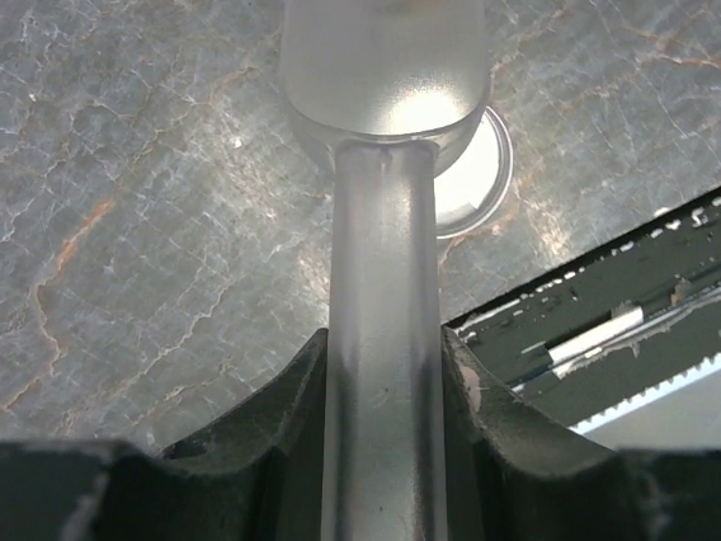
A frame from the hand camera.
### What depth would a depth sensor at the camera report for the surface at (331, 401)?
114 mm or so.

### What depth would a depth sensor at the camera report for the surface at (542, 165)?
325 mm or so.

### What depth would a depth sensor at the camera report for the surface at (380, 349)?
114 mm or so.

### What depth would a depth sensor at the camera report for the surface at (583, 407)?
385 mm or so.

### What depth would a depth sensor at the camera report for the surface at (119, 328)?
346 mm or so.

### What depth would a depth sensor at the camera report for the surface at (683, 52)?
306 mm or so.

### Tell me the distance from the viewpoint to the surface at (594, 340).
Approximately 369 mm.

